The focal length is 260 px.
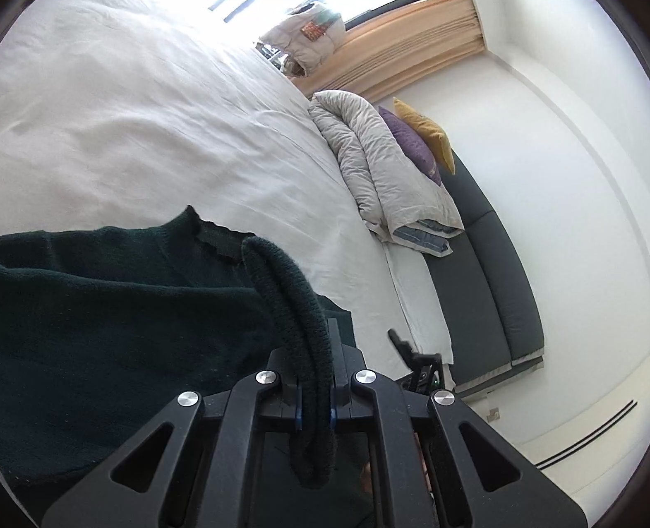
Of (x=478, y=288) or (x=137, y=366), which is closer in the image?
(x=137, y=366)

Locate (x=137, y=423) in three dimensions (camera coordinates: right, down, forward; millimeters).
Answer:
(-133, 116, 118)

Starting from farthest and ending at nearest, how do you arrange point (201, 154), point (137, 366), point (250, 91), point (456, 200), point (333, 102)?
1. point (456, 200)
2. point (333, 102)
3. point (250, 91)
4. point (201, 154)
5. point (137, 366)

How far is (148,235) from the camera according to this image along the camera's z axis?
0.21 meters

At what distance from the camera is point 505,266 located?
4.538 feet

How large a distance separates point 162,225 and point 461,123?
8.272 feet

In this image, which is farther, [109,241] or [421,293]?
[421,293]

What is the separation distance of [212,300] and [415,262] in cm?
122.6

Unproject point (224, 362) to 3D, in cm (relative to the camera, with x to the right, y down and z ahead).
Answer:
(-9.6, 9.5, 21.9)

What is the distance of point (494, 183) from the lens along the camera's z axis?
1.61 metres

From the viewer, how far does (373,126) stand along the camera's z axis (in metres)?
1.11

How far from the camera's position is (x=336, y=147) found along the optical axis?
1.21 meters

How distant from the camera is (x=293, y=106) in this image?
1.00m

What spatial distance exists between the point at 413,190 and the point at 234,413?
1.11m

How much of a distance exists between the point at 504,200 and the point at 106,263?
2.14m

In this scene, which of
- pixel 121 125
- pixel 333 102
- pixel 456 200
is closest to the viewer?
pixel 121 125

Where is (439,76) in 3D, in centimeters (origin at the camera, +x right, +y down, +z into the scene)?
(130.9, -209.5, 206.6)

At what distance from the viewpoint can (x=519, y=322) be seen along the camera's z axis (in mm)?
1270

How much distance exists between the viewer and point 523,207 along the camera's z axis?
4.758 ft

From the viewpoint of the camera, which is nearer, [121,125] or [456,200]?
[121,125]

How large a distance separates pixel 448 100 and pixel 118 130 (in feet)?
9.08

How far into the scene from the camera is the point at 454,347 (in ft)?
4.58

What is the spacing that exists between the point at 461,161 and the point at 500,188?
379mm
